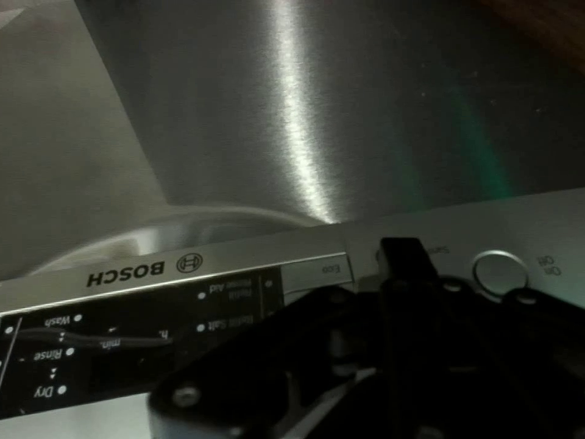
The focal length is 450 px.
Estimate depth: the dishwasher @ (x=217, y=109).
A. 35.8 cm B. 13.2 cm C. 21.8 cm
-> A. 35.8 cm
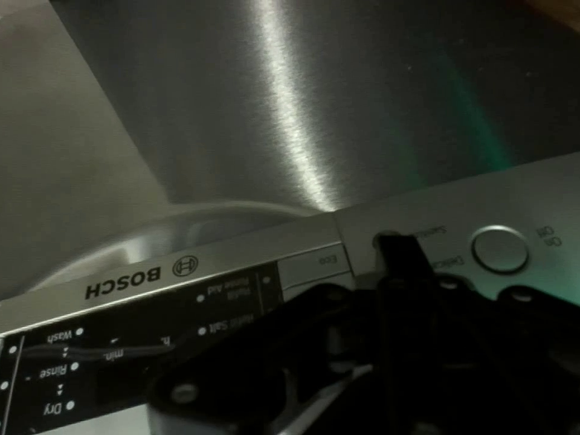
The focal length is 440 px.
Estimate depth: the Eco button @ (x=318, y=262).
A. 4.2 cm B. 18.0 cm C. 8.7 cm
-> B. 18.0 cm
